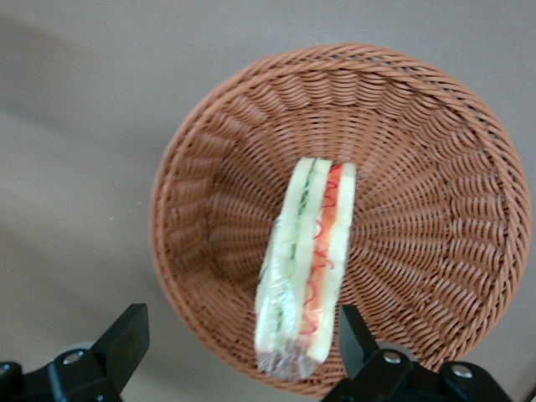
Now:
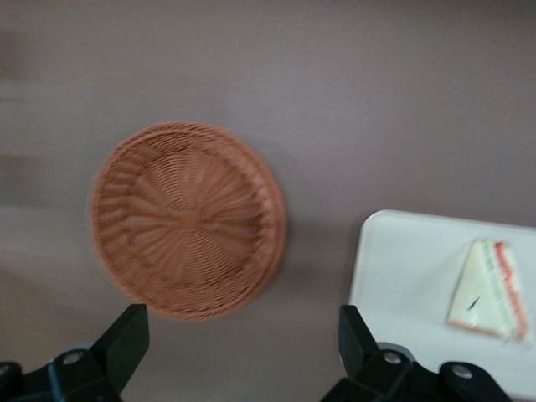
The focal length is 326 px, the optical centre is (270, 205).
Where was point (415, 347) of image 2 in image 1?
out of view
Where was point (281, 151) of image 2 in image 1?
[520, 158]
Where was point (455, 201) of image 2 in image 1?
out of view
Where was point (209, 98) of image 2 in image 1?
[430, 21]
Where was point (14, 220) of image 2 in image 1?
[17, 141]
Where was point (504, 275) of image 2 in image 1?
out of view
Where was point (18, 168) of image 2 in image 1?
[38, 53]
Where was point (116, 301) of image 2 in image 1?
[156, 309]
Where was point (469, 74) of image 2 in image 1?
out of view
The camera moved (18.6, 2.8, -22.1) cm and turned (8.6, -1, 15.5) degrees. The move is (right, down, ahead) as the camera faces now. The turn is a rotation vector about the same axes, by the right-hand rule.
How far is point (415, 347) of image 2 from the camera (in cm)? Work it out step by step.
Same point in image 1: out of view, so can't triangulate
Depth by eye ≈ 51.6 cm
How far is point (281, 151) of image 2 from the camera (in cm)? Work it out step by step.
Same point in image 1: (520, 158)
Lens distortion: small
With the camera's turn undone = (520, 158) rotated by (-8.6, 1, -15.5) degrees = (508, 142)
Disparity in x = 508 - 281 = 227 px
Pixels from centre = 508 - 270 = 238 px
Depth = (focal length * move right - pixels from centre * move ahead) / disparity = (326 * 18.6 - 238 * (-22.1)) / 227 = (6063.6 - (-5259.8)) / 227 = 11323.4 / 227 = 49.9 cm
